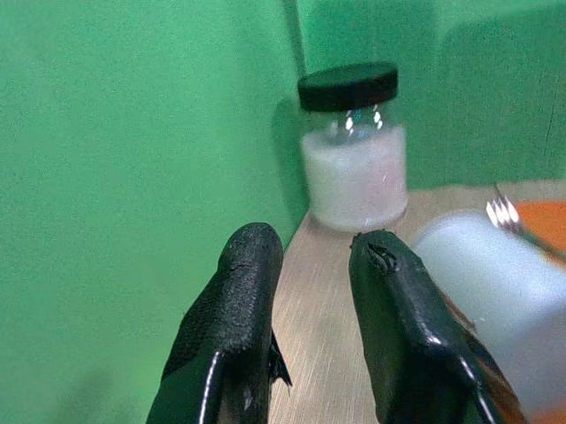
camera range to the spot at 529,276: 166mm
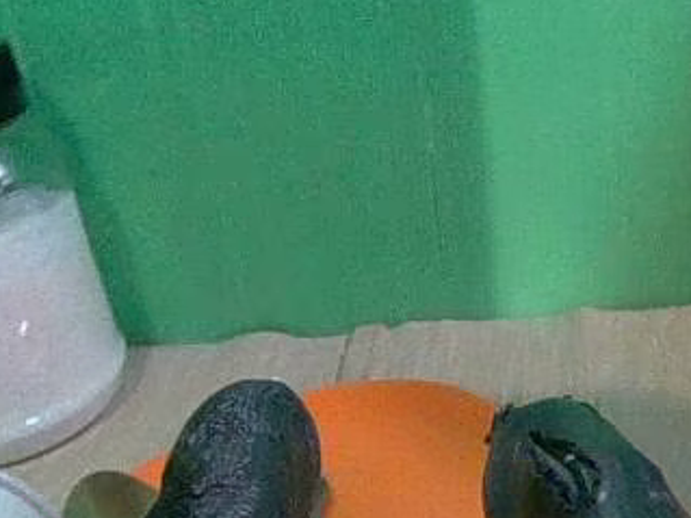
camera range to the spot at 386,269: 397mm
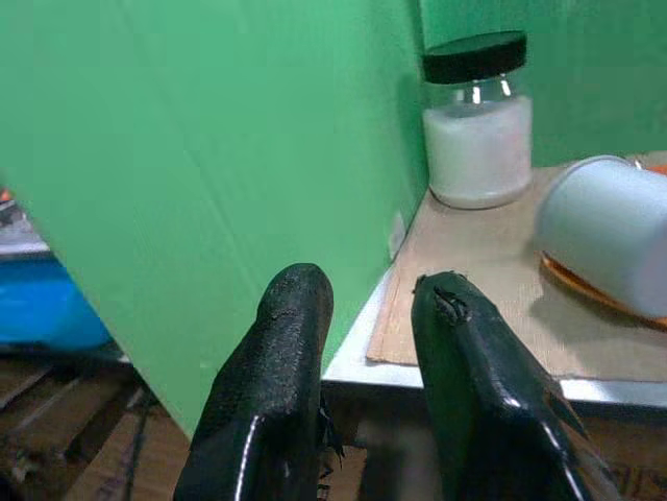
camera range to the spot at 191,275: 202mm
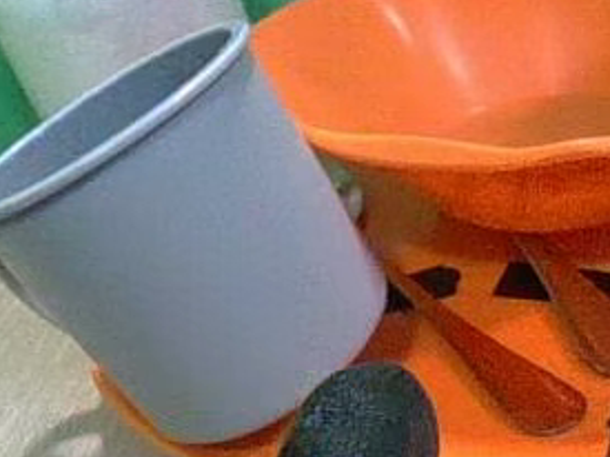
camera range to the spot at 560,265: 269mm
